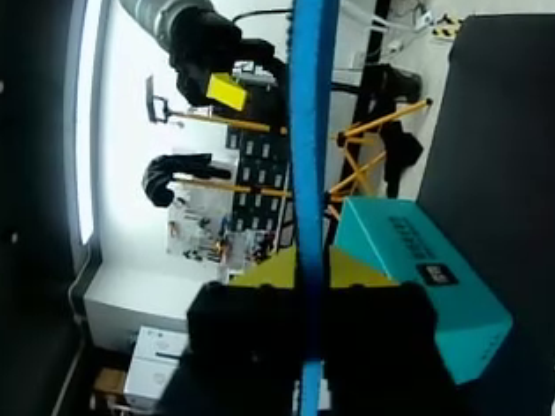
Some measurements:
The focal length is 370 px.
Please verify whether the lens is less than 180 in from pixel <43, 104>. yes
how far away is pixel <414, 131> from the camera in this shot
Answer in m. 2.316 m
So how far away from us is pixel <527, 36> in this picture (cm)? 41.2 cm
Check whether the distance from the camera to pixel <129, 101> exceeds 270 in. no
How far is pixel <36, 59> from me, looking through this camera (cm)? 247.2 cm
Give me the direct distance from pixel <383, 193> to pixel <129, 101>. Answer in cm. 227.2 cm
